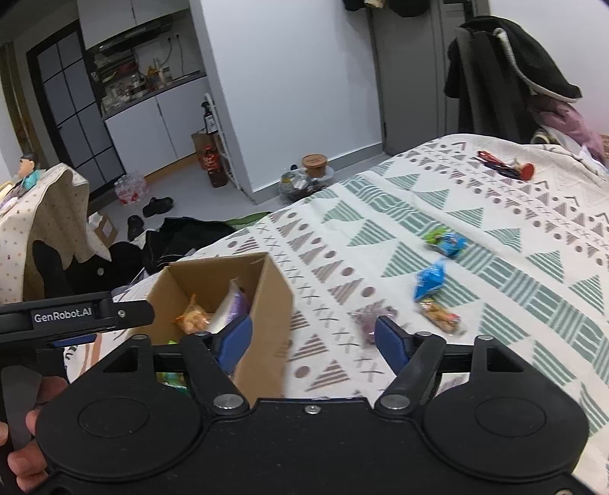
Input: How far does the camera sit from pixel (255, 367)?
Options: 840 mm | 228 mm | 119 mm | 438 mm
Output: 228 mm
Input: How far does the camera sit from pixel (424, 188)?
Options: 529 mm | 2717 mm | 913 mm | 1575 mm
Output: 529 mm
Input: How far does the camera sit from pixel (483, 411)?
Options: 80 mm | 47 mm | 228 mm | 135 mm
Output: 47 mm
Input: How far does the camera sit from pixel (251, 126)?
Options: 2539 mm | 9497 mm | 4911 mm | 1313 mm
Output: 1313 mm
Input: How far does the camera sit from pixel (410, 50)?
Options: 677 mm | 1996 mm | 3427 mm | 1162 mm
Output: 1162 mm
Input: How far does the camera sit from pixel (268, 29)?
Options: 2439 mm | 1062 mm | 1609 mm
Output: 1062 mm
